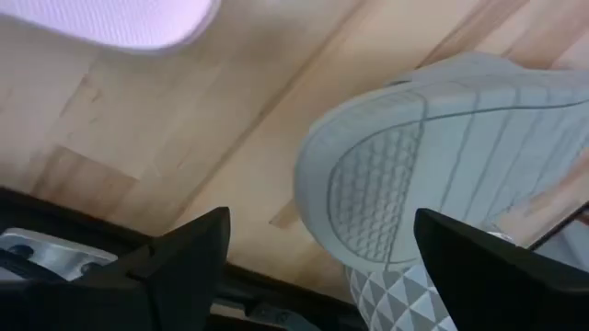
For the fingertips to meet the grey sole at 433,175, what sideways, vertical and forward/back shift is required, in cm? 5 to the right; 1 up; 2 forward
